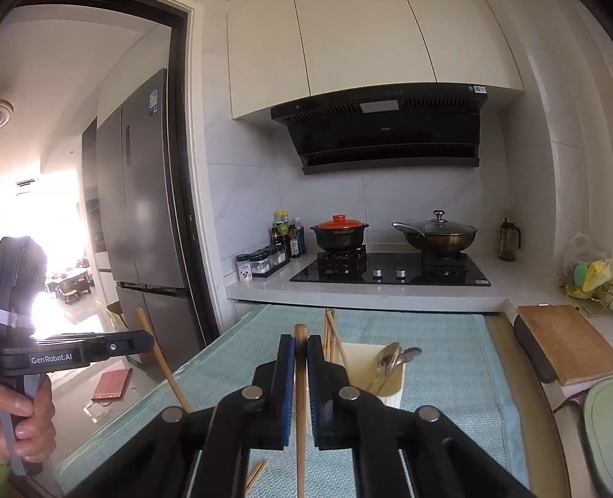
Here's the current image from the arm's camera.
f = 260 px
Give me the range from the camera to the spot at x=261, y=268. 107.8 cm.
What is the distance between the camera and the spot at x=91, y=299? 335.6 cm.
please estimate depth for the spot at x=112, y=341 14.9 cm.
Measure how far the spot at x=229, y=119 and the spot at x=112, y=341 are from each other. 110.9 cm.
